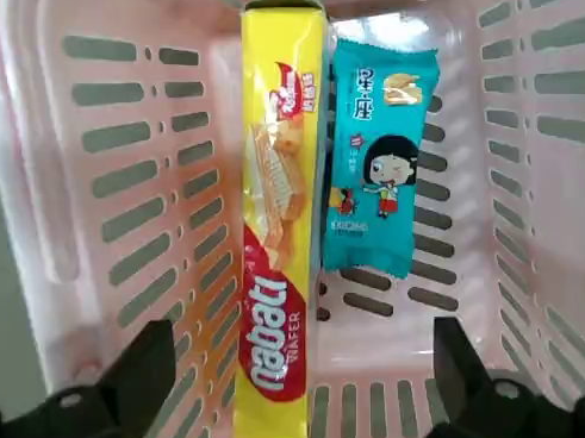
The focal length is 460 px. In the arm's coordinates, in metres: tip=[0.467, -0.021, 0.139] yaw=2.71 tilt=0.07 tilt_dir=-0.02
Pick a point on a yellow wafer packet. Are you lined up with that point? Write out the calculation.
Yellow wafer packet: pixel (274, 267)
Where the gripper would land: (324, 255)
Gap right in the image ≈ -0.018 m
Gap up in the image ≈ 0.005 m (measured in the arm's xy plane; from this camera angle, the point appears below the landing spot)
Image right, in the arm's axes = (cos(yaw), sin(yaw)) = (cos(2.71), sin(2.71)) = (-0.908, 0.418)
Image up, in the arm's axes = (-sin(yaw), cos(yaw)) = (-0.418, -0.908)
Move = gap right · image right + gap up · image up = -0.018 · (-0.908, 0.418) + 0.005 · (-0.418, -0.908) = (0.014, -0.012) m
Target = tip + move = (0.467, -0.021) + (0.014, -0.012) = (0.481, -0.033) m
Distance to move = √(0.014² + (-0.012)²) = 0.018 m
Lined up (within 0.02 m)? 0.018 < 0.02, so yes
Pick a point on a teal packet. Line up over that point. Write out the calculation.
Teal packet: pixel (373, 179)
Where the gripper would land: (324, 255)
Gap right in the image ≈ 0.024 m
Gap up in the image ≈ 0.031 m
Image right, in the arm's axes = (cos(yaw), sin(yaw)) = (cos(2.71), sin(2.71)) = (-0.908, 0.418)
Image up, in the arm's axes = (-sin(yaw), cos(yaw)) = (-0.418, -0.908)
Move = gap right · image right + gap up · image up = 0.024 · (-0.908, 0.418) + 0.031 · (-0.418, -0.908) = (-0.035, -0.018) m
Target = tip + move = (0.467, -0.021) + (-0.035, -0.018) = (0.432, -0.039) m
Distance to move = √((-0.035)² + (-0.018)²) = 0.039 m
Lined up already (within 0.02 m)? 0.039 ≥ 0.02, so no
